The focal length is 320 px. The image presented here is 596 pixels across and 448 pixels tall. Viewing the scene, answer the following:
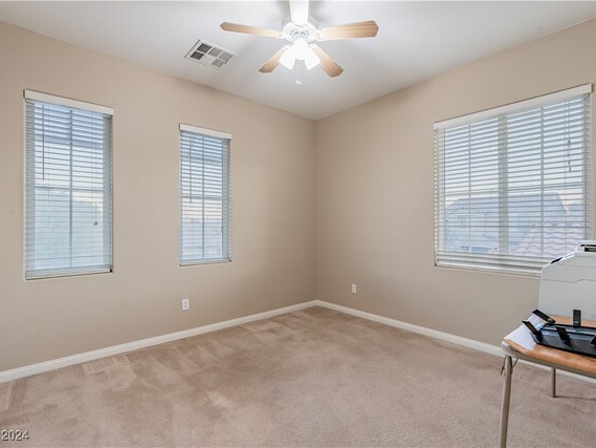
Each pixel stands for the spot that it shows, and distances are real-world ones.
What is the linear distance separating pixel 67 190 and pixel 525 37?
4.11 meters

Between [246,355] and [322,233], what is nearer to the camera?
[246,355]

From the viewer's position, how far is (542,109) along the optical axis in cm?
266

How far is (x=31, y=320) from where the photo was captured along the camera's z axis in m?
2.62

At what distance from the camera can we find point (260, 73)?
10.8 feet

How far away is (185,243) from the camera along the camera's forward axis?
3.54m

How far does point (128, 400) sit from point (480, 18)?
12.4 feet

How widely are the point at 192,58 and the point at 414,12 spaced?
197 centimetres

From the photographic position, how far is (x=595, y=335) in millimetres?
1316

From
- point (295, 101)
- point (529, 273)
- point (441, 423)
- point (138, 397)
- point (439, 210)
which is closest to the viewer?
point (441, 423)

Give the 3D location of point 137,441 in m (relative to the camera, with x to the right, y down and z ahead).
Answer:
(-0.90, 1.22, 1.82)

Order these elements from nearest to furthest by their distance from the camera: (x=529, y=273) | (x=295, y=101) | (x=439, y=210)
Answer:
(x=529, y=273), (x=439, y=210), (x=295, y=101)

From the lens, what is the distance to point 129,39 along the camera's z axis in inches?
107

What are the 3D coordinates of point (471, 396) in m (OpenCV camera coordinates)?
(1.22, 1.20, 2.21)

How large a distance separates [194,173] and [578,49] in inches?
143

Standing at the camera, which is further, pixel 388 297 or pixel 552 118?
pixel 388 297

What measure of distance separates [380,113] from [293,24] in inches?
75.8

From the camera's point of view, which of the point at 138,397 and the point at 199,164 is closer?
the point at 138,397

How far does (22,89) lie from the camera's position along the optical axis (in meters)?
2.59

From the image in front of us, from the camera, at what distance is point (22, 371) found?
8.41ft

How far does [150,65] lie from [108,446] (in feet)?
10.3

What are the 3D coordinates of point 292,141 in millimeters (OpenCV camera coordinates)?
(-70, -1170, 4507)

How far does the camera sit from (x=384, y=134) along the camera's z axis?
384cm
